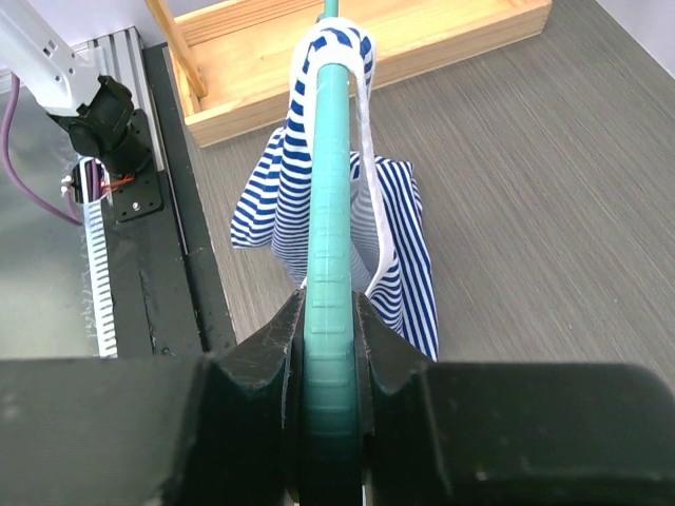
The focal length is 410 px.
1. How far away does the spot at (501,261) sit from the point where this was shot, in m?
0.509
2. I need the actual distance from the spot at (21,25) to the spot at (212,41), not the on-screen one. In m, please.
0.354
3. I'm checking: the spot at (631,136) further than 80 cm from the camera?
No.
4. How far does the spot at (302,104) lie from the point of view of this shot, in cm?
17.5
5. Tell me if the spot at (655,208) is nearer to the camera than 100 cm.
Yes.
